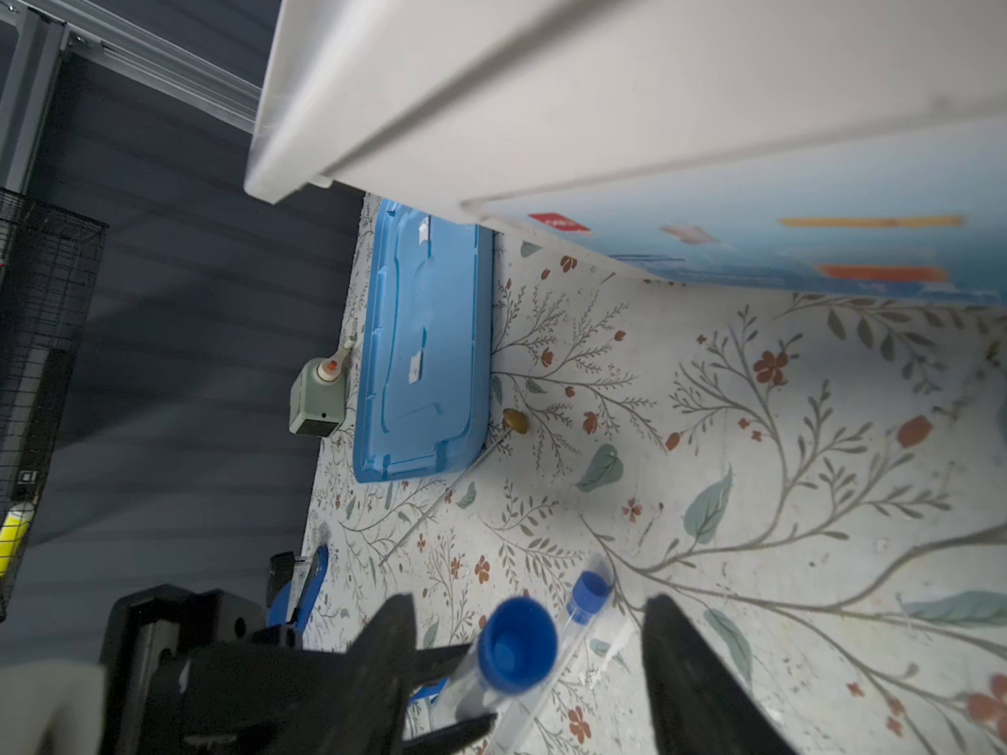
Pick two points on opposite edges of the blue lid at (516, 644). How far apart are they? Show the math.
Physical size ≈ 1.5 cm
Edges: (484, 626), (552, 666)
Size in pixels = sqrt((552 - 484)^2 + (666 - 626)^2) = 79 px
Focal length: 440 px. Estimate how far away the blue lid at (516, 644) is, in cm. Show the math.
Depth = focal length * physical size / size in pixels = 440 * 1.5 / 79 = 8.4 cm
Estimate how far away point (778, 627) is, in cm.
15.5
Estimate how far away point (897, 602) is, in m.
0.132
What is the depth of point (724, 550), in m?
0.174
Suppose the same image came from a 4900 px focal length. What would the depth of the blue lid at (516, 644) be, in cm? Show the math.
Depth = focal length * physical size / size in pixels = 4900 * 1.5 / 79 = 93.0 cm
